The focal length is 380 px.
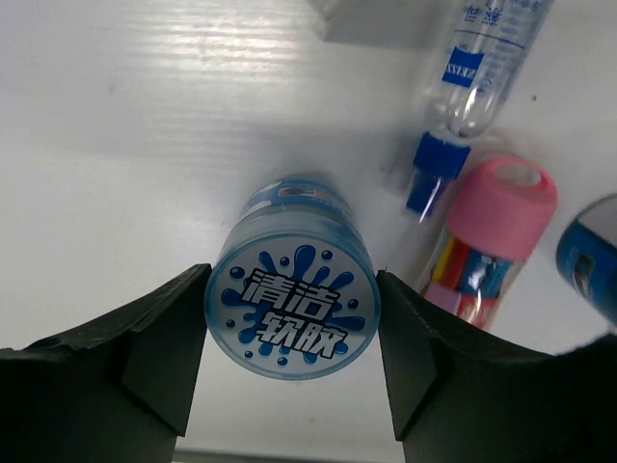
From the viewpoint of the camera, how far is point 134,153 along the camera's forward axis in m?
0.200

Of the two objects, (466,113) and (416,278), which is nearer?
(466,113)

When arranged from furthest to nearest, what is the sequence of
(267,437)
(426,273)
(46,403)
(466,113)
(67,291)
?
(267,437)
(67,291)
(426,273)
(466,113)
(46,403)

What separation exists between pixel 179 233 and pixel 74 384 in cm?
16.4

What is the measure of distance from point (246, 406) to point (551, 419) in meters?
0.264

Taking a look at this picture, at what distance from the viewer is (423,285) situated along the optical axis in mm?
212

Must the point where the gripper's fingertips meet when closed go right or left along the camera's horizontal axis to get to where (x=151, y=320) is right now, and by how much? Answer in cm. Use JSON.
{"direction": "left", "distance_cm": 3.2}

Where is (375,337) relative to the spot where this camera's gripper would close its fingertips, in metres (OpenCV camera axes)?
(0.049, 0.049, 0.094)

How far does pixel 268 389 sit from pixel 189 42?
22.2cm

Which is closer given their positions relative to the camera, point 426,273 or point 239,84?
point 239,84

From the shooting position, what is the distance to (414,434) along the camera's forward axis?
93 mm

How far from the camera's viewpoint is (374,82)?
0.181 m

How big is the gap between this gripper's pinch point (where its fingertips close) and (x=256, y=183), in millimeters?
74

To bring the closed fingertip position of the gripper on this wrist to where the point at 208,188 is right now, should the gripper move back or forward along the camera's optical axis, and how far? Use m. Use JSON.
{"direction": "forward", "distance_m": 0.057}

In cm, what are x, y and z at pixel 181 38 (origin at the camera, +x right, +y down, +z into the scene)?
(-5.9, -9.2, 17.6)

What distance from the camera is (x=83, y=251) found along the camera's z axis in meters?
0.227

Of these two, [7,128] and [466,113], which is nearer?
[466,113]

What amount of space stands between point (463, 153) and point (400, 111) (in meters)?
0.038

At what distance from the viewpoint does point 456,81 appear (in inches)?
6.12

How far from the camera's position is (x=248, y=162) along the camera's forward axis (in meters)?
0.200

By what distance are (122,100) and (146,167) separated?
0.035 metres

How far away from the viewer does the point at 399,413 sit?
0.350 feet

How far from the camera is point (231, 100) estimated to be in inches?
7.36

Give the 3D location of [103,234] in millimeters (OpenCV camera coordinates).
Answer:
(-120, 0, 221)

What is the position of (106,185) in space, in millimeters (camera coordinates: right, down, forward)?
(-112, -27, 208)

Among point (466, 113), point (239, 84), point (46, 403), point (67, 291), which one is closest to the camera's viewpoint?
point (46, 403)

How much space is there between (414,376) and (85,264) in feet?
0.702
